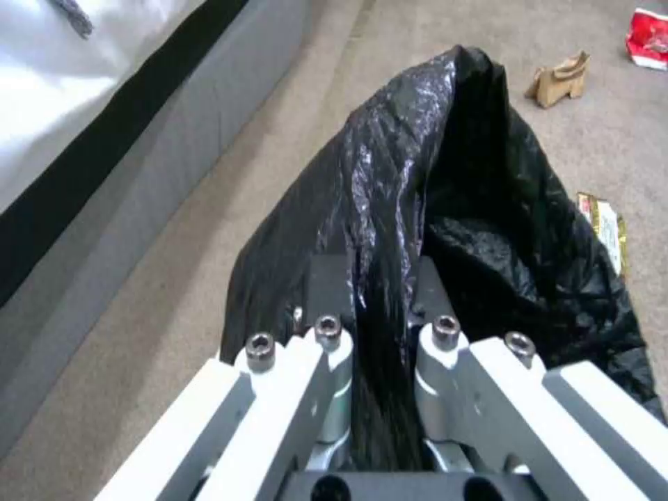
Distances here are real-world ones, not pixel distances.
Query: distance point (202, 438) and point (33, 175)
Round it.
Result: 36 cm
Query: How far is point (156, 344) from me, looking through this camera? Round it.
Result: 52 cm
Query: Say whether point (621, 41) is located less than 50 cm from the camera that shot this.
Result: no
